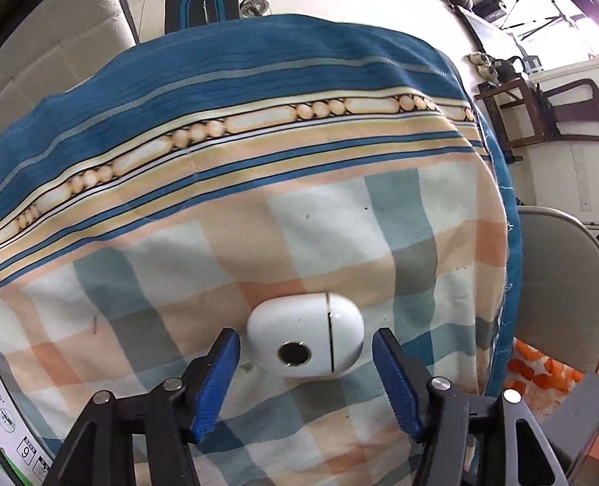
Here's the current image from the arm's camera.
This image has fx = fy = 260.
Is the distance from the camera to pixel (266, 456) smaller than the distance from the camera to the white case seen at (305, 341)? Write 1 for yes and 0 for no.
0
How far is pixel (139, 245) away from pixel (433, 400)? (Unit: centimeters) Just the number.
12.2
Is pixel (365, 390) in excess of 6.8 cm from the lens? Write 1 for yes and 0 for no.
1
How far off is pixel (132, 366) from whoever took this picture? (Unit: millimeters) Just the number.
101
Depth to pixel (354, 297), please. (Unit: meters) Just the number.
0.120
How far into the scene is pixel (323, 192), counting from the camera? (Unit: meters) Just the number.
0.108
